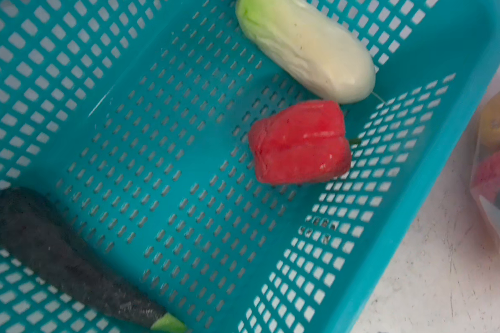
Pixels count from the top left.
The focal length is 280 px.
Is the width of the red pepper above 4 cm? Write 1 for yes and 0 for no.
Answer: 1
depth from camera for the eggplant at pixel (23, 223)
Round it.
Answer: 20 cm.
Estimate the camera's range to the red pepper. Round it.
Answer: 20 cm.
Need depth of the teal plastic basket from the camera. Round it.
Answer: 20 cm.
